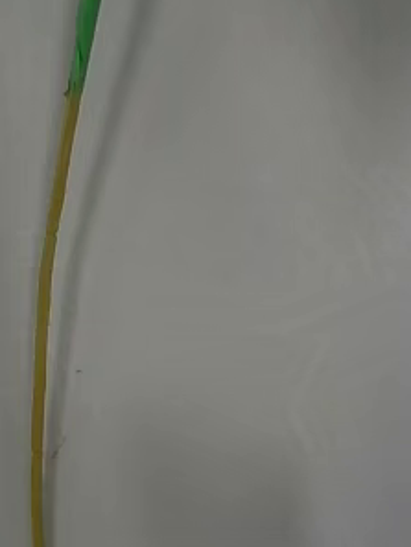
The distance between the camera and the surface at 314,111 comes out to 145 millimeters.
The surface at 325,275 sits 152 millimeters from the camera.
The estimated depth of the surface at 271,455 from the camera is 161 millimeters.
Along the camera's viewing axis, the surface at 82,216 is 151 millimeters out.
